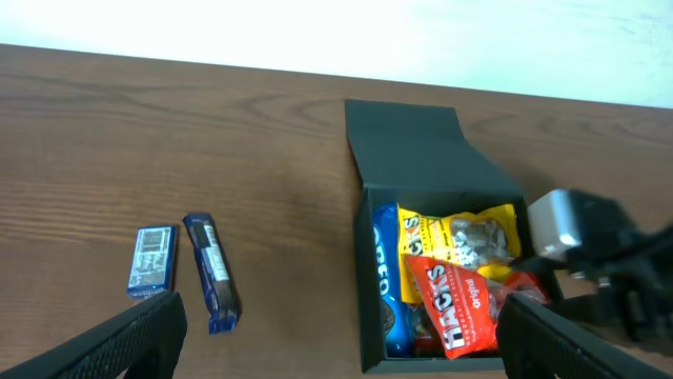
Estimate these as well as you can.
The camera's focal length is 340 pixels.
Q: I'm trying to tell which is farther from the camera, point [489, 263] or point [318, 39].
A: Point [318, 39].
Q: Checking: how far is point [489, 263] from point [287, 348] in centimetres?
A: 24.0 cm.
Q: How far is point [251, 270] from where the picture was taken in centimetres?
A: 39.5 cm.
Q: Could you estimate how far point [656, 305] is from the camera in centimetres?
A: 22.3 cm.
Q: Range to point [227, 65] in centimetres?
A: 59.9 cm.
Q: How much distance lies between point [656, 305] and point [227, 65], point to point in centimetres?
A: 62.7 cm.
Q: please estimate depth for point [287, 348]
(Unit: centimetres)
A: 35.3 cm.
